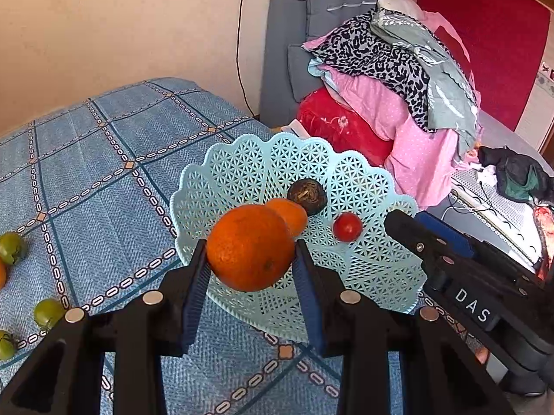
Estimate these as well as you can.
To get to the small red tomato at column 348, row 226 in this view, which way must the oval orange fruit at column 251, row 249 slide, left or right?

Right.

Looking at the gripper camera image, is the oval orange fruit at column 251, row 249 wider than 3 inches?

No.

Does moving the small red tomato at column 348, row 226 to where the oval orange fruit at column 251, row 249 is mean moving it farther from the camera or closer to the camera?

Closer.

